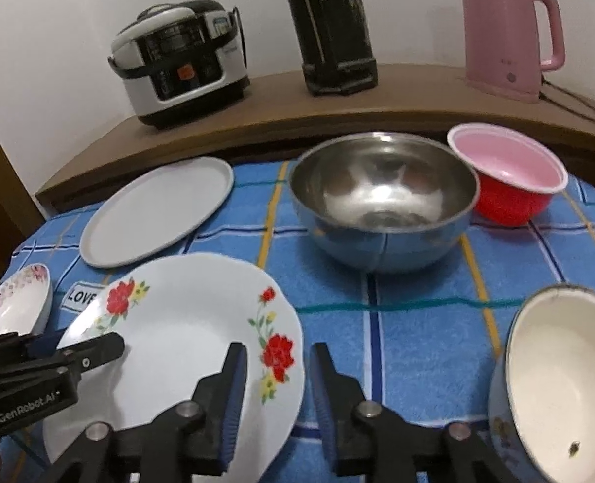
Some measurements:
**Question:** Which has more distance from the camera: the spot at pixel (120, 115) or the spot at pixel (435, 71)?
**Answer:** the spot at pixel (120, 115)

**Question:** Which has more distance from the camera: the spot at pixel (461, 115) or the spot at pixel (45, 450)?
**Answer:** the spot at pixel (461, 115)

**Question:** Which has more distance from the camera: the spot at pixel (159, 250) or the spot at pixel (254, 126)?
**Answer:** the spot at pixel (254, 126)

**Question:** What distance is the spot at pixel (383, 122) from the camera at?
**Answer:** 33.1 centimeters

